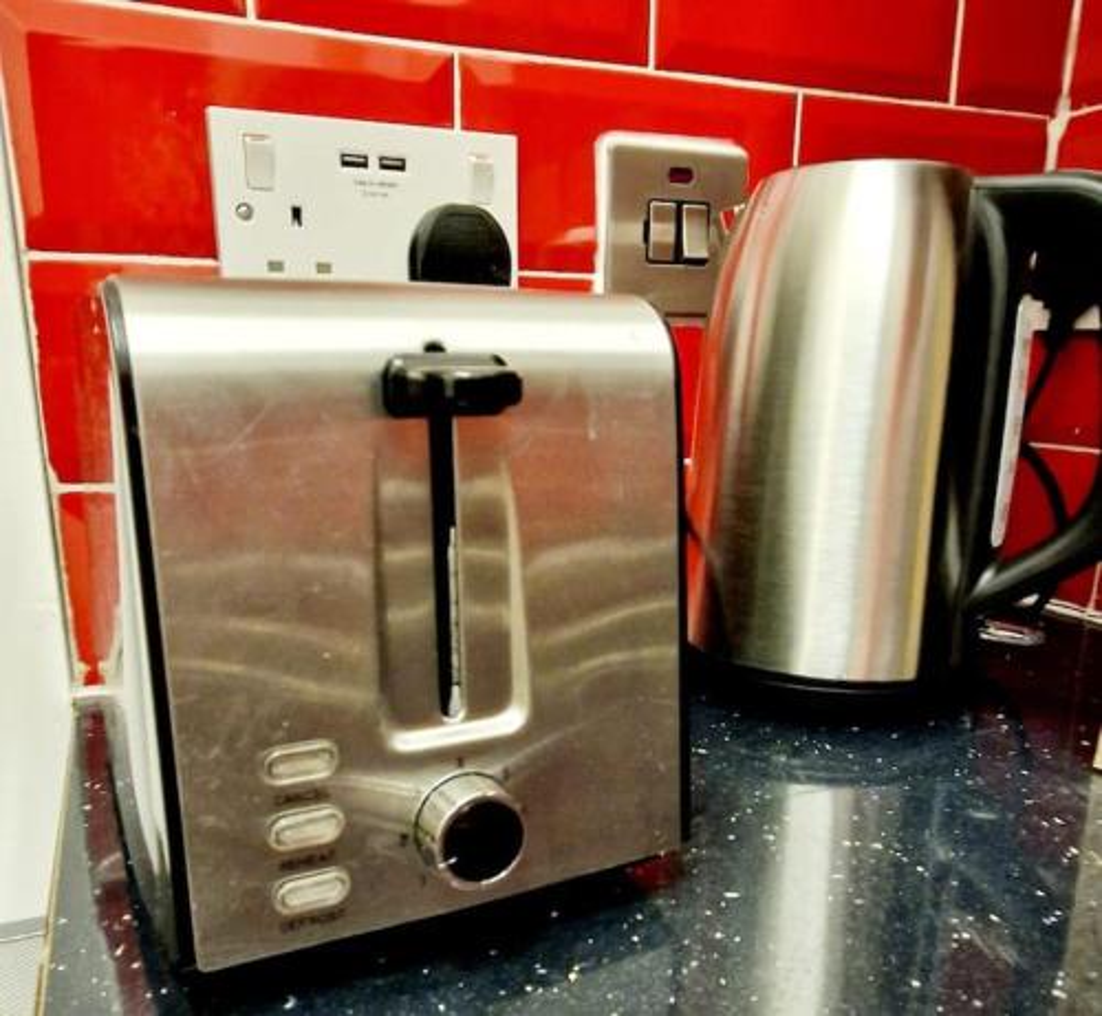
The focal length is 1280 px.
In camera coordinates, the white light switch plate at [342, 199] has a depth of 0.614 meters.
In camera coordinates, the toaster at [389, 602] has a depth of 0.376 meters.
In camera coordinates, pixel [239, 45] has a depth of 0.588 meters.
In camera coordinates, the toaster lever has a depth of 0.365 meters.
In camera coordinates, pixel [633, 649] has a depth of 0.413 meters.
